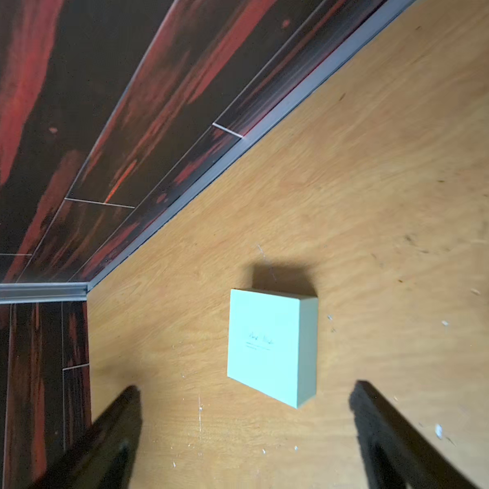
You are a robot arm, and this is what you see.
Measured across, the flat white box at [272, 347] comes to 9.5 cm.
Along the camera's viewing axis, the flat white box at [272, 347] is 26.7 cm out.
